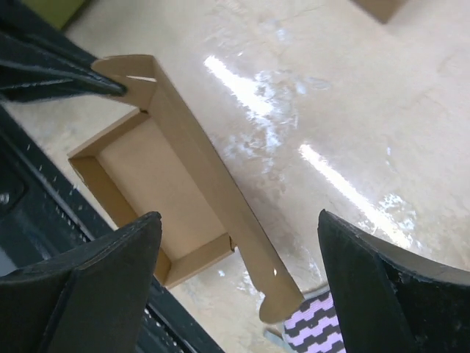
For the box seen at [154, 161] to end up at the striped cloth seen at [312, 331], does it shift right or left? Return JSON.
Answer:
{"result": "right"}
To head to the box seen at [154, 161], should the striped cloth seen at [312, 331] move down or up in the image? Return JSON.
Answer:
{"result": "up"}
